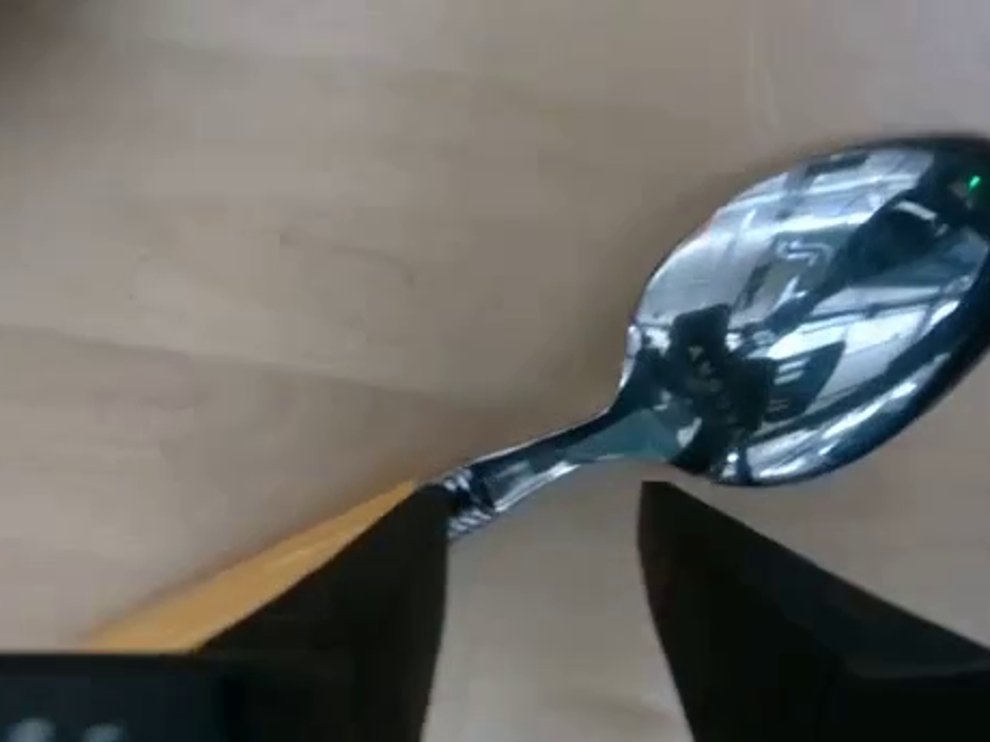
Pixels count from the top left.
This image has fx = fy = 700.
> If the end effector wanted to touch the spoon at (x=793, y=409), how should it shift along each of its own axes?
right: 3.5 cm; up: 1.9 cm; back: 0.4 cm
